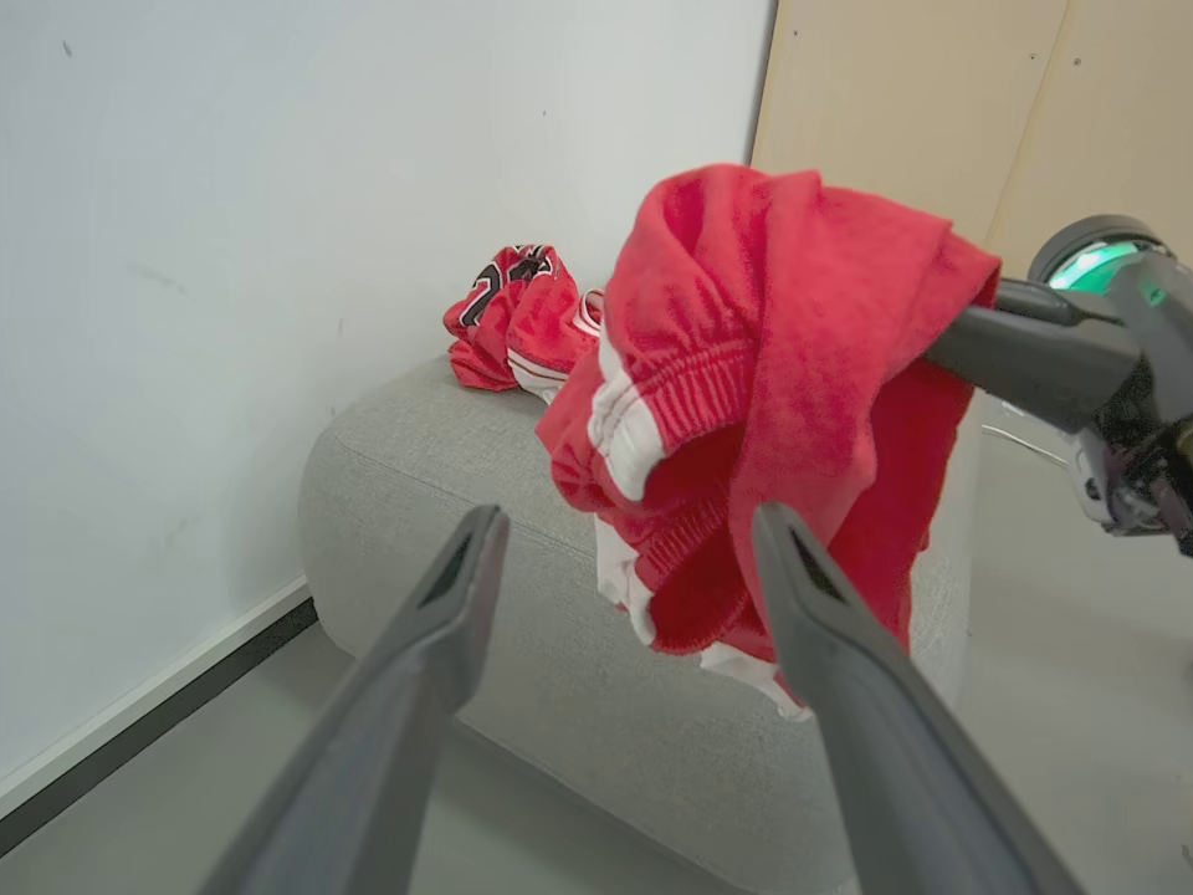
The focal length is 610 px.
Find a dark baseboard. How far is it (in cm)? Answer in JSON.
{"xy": [81, 778], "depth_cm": 54.5}
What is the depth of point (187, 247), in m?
0.495
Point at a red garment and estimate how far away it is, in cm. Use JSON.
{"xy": [522, 325], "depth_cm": 50.0}
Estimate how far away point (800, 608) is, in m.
0.081
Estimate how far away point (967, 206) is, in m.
1.367
